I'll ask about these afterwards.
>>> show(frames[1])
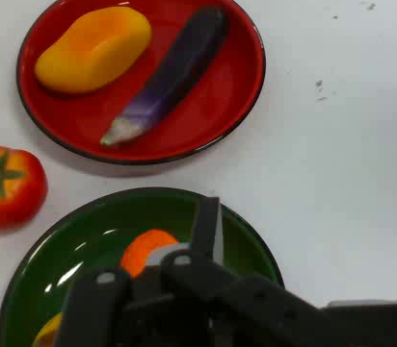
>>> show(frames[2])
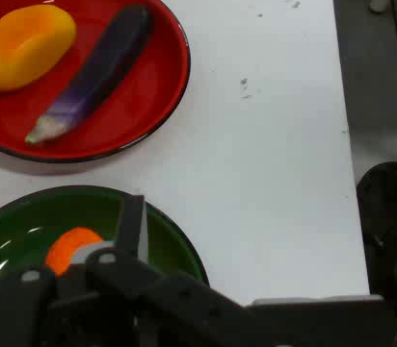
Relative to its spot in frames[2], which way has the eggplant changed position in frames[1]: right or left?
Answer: right
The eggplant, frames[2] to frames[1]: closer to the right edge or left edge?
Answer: right edge
